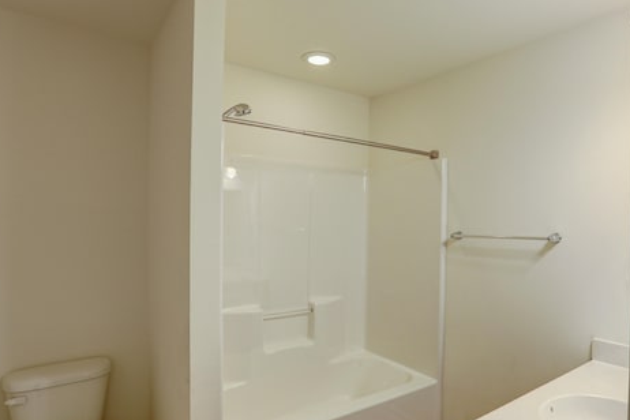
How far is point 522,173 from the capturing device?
6.80 ft

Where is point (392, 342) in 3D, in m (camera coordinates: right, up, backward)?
(0.56, -0.96, -2.81)

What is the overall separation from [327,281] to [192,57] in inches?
72.4

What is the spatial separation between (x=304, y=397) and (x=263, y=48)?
2.26 metres

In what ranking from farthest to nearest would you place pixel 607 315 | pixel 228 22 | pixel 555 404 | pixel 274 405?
1. pixel 274 405
2. pixel 228 22
3. pixel 607 315
4. pixel 555 404

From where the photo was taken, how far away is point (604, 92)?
1746mm

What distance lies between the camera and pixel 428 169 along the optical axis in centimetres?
259

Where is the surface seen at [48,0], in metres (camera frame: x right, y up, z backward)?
(-1.20, 0.95, -1.97)

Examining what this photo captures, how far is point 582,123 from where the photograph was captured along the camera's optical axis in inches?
71.9

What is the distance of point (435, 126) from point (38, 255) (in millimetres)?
2373

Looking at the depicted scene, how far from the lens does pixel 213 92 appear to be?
5.37 feet

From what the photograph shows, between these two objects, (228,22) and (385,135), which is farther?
(385,135)

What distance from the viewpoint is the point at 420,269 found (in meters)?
2.60

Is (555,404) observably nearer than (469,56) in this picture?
Yes

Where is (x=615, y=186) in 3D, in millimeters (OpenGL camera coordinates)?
(1369, 108, -1699)

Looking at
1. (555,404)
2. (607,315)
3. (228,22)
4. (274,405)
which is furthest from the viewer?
(274,405)

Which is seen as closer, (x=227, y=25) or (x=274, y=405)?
(x=227, y=25)

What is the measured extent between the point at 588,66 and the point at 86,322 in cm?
286

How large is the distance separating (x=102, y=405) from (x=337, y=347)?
58.7 inches

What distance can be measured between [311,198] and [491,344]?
152 centimetres

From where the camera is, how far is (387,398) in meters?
2.22

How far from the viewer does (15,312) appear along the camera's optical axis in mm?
2088

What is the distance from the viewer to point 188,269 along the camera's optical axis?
159 centimetres
